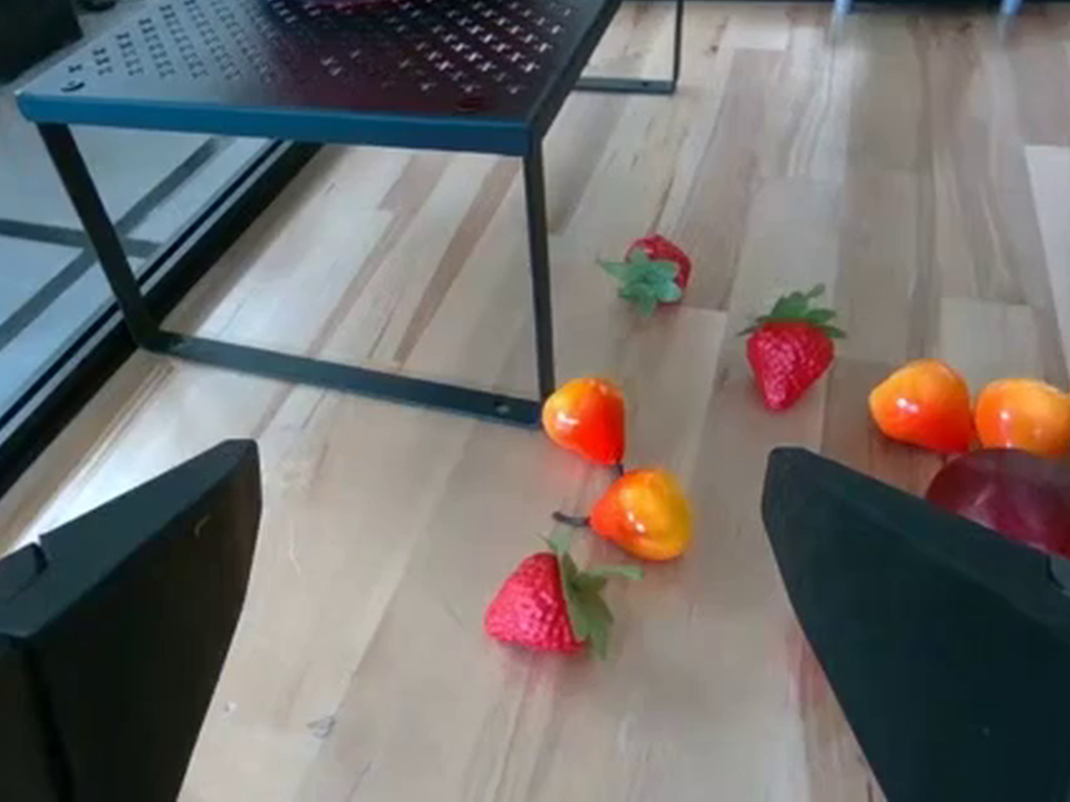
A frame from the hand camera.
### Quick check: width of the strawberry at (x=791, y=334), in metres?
0.041 metres.

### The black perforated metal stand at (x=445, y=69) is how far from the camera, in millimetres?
289 millimetres.

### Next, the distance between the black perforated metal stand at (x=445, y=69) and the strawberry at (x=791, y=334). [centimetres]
16.9 centimetres.

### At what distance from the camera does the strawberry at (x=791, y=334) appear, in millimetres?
324 millimetres.

